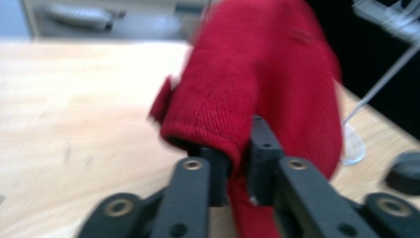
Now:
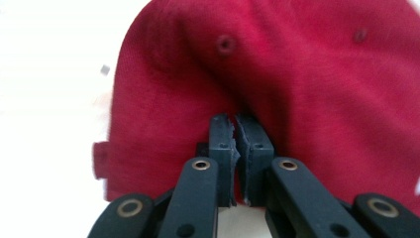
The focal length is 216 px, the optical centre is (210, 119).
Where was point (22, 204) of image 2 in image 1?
out of view
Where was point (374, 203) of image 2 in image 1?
on the gripper
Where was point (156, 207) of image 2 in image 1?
on the gripper
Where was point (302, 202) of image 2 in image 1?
on the gripper
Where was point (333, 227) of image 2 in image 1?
on the gripper
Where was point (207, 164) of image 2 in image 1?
on the gripper
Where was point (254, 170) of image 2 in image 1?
on the gripper
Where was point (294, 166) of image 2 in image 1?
on the gripper
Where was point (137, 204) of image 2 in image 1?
on the gripper
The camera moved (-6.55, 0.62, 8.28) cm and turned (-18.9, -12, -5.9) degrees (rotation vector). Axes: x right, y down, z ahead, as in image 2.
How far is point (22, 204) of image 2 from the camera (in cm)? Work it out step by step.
Same point in image 1: out of view, so can't triangulate
Estimated depth ≈ 11.4 cm
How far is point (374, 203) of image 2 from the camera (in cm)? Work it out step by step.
Same point in image 1: it moves with the camera, so can't triangulate
Estimated depth ≈ 5.7 cm
